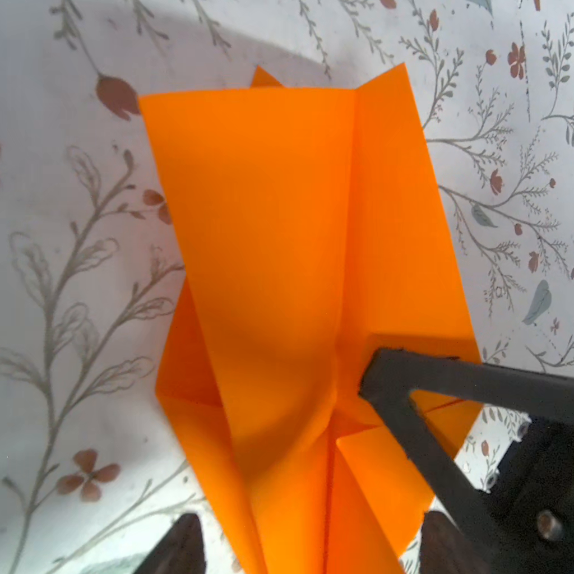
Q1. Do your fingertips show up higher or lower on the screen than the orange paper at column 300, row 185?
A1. lower

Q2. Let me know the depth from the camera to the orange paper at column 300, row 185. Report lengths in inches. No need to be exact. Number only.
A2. 4

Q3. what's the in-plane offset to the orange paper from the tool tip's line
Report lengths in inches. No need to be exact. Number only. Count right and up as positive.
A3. (+0, +3)

